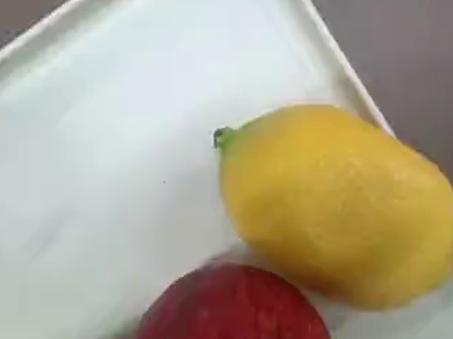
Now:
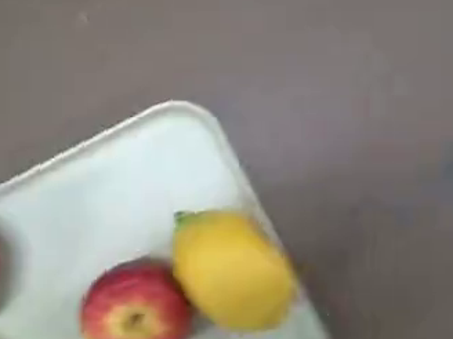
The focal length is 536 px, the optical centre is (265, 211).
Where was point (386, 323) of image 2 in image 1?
out of view
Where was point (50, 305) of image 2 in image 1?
[34, 302]
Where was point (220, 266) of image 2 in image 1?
[334, 199]
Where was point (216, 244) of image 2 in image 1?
[320, 157]
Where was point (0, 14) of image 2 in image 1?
out of view
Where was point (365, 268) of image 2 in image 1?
out of view
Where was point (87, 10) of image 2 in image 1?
out of view
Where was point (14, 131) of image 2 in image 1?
out of view
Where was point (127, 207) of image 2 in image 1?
[140, 123]
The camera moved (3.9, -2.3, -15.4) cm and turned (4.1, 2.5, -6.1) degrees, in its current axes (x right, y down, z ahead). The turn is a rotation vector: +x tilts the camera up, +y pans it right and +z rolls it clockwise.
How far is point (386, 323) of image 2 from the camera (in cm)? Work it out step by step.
In image 1: out of view, so can't triangulate
Depth ≈ 37.6 cm
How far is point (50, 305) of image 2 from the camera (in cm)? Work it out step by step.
In image 1: (34, 302)
Lens distortion: small
Corrected for the turn = (34, 302) rotated by (-4.1, -2.5, 6.1) degrees = (-8, 317)
Parallax in x = -8 − 50 = -58 px
Pixels from centre = -8 − 265 = -273 px
Depth = (focal length × move right − pixels from centre × move ahead) ÷ parallax = (536 × 3.9 − (-273) × (-15.4)) ÷ (-58) = (2090.4 − 4204.2) ÷ (-58) = -2113.8 ÷ (-58) = 36.4 cm
